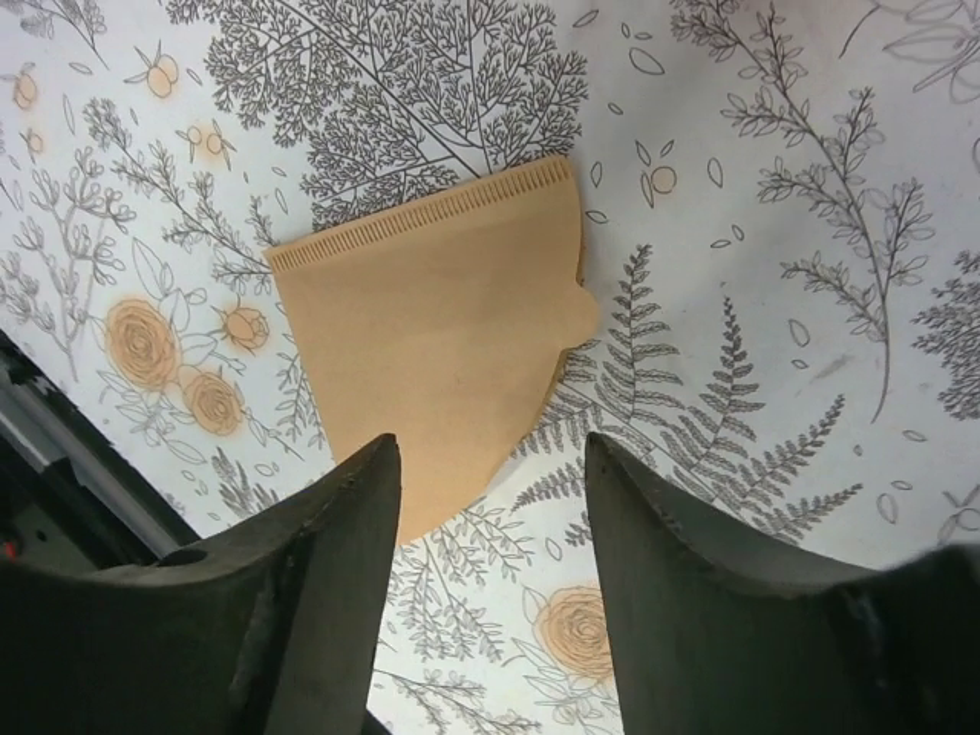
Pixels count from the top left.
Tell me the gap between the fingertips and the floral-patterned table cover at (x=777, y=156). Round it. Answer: 11 cm
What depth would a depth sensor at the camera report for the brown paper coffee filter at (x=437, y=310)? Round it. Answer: 20 cm
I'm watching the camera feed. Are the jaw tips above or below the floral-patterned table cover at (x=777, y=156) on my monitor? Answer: Below
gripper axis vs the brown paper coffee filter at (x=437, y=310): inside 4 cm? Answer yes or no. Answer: Yes
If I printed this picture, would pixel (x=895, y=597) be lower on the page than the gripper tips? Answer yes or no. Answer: Yes
